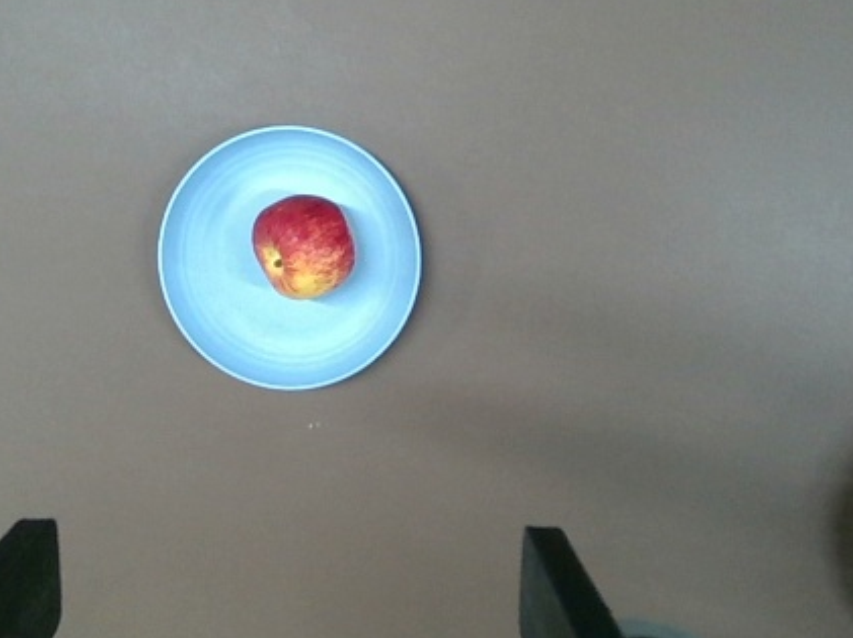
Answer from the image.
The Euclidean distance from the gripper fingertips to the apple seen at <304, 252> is 38.1 centimetres.
